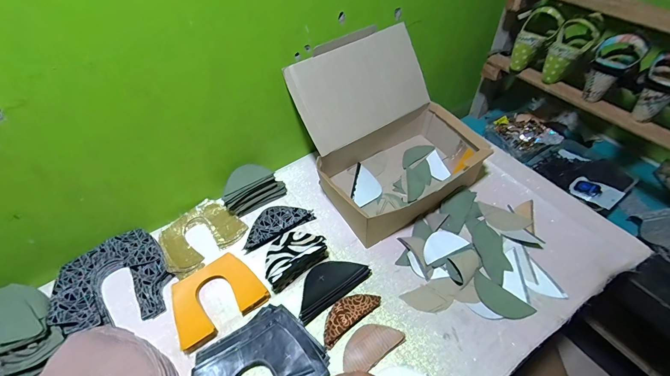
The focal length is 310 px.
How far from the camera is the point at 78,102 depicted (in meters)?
0.46

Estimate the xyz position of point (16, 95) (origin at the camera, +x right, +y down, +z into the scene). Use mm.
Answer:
(-424, -123, 416)

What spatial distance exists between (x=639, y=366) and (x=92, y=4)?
1.50 metres

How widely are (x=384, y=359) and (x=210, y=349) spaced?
11.25 inches

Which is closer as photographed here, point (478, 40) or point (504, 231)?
point (504, 231)

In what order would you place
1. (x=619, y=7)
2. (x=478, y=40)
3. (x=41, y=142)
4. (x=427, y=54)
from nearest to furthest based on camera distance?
(x=41, y=142), (x=619, y=7), (x=478, y=40), (x=427, y=54)

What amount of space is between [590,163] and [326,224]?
70.1 cm

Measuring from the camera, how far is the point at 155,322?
55.9 centimetres

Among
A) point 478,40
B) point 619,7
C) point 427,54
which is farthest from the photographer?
point 427,54

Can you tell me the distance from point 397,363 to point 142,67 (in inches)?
24.36

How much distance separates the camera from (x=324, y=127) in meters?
0.66

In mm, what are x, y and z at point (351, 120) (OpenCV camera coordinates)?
(36, -149, 692)

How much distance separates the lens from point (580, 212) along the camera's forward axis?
2.085 ft

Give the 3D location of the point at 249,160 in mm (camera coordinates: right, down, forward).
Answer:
(-193, -62, 707)

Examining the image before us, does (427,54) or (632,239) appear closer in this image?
(632,239)

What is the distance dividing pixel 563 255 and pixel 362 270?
376 mm

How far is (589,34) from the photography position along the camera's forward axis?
0.75m

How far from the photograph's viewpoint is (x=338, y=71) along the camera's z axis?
663 mm

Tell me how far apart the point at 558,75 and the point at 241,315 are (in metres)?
0.87

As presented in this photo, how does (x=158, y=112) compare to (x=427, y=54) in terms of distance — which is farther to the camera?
(x=427, y=54)

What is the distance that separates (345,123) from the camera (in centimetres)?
68.5

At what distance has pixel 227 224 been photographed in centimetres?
66.8

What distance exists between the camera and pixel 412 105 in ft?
2.44
